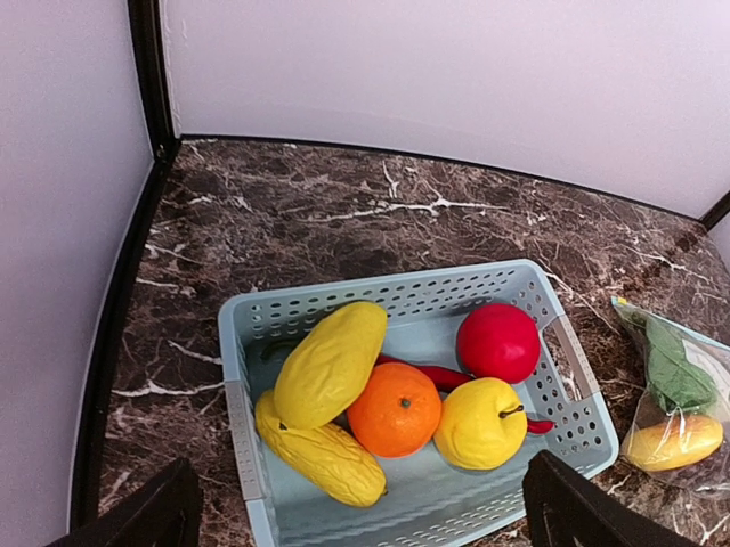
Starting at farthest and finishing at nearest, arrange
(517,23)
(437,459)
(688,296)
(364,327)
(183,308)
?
1. (688,296)
2. (517,23)
3. (183,308)
4. (437,459)
5. (364,327)

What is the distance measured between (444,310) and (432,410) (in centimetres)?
13.1

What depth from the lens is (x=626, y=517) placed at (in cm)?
5.3

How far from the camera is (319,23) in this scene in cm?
39.9

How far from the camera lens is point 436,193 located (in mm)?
505

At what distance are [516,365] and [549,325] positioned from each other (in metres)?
0.06

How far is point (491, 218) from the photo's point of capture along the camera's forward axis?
500 millimetres

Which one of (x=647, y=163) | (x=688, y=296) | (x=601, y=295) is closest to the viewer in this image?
(x=601, y=295)

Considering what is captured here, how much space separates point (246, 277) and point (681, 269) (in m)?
0.74

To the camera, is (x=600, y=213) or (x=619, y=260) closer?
(x=619, y=260)

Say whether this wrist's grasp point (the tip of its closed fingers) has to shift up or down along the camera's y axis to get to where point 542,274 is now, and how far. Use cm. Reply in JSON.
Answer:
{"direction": "up", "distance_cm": 5.5}

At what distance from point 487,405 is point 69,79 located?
0.45 metres

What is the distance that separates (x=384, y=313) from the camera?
31.2 cm

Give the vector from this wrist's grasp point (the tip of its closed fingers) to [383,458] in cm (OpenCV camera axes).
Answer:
(2.2, 10.3, 21.7)

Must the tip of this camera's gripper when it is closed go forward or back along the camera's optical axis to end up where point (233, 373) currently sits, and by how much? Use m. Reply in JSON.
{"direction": "forward", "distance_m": 0.154}

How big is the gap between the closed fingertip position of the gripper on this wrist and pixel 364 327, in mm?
199

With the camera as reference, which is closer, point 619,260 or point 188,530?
point 188,530

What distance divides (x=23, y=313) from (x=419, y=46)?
0.50 metres

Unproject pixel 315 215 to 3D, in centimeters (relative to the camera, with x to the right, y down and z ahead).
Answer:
(-4.6, -6.8, 44.6)

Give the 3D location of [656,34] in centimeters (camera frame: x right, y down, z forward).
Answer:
(43.9, -35.1, 37.5)

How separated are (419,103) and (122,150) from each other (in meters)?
0.39

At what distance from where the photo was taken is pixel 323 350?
26.5 cm

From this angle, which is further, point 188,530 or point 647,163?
point 647,163

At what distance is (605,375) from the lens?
398 millimetres

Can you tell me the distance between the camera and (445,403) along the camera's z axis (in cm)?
29.3

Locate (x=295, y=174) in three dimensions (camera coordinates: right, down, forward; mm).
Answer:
(-75, -126, 477)

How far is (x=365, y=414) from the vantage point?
27.2cm
